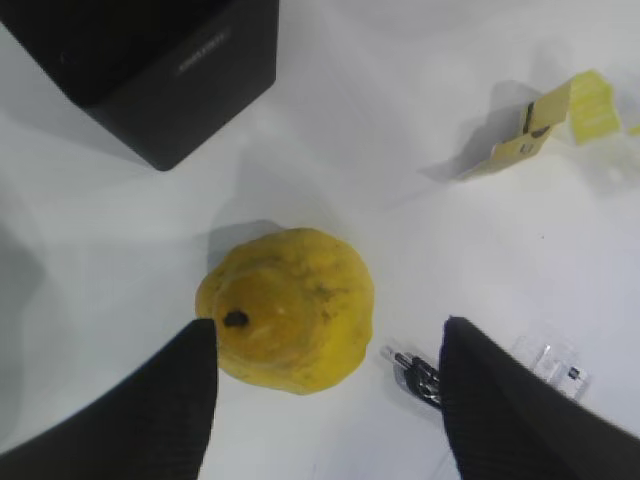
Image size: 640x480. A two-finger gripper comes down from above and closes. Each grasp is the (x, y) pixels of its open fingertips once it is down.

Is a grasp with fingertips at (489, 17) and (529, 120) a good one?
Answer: No

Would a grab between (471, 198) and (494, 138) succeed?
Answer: No

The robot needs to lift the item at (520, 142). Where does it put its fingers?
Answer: [[516, 64], [559, 166]]

